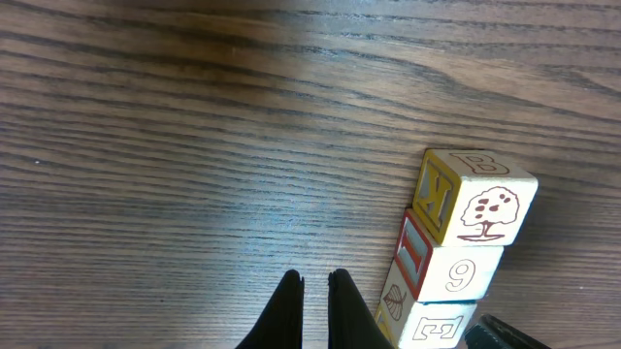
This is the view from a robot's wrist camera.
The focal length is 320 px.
Input: From the camera, how far is the spot at (x=167, y=288)? Give it in inches. Digits only.
Output: 6.0
Input: How far is the spot at (x=102, y=139) from where the picture was taken? Give it in inches. Digits only.
Output: 4.6
Input: I'd like the distance from the camera to the spot at (x=146, y=268). Give it in inches. Digits only.
Output: 5.8
Input: How far away does the spot at (x=349, y=237) sit from the point where this was shot? Give it in inches. Digits only.
Output: 6.0
Input: what depth is the spot at (x=124, y=213) at
Give it in inches. Digits only.
Output: 5.2
Input: From this vantage point, how far off is the spot at (x=231, y=55)? Give it in inches. Digits only.
Output: 4.3
Input: What's the range from the camera to the spot at (x=398, y=155)? Give it in inches. Digits only.
Output: 5.3
